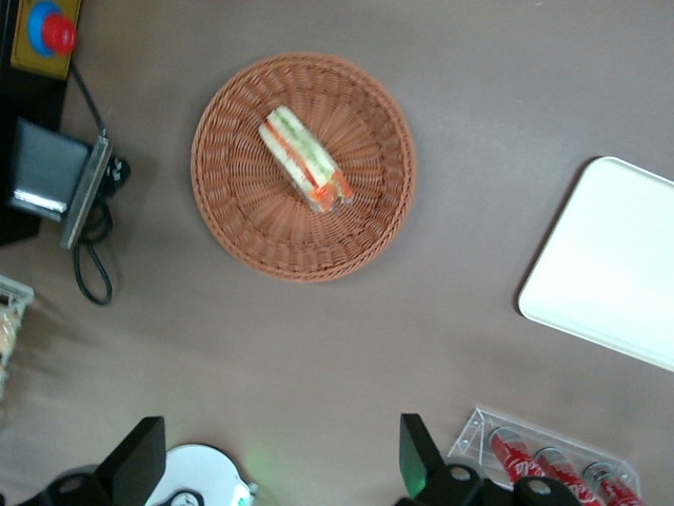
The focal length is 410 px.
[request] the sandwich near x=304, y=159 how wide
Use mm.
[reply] 51 millimeters
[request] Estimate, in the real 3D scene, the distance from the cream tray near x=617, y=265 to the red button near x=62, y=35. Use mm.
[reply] 823 millimeters
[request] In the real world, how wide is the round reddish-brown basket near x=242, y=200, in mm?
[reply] 293 millimeters
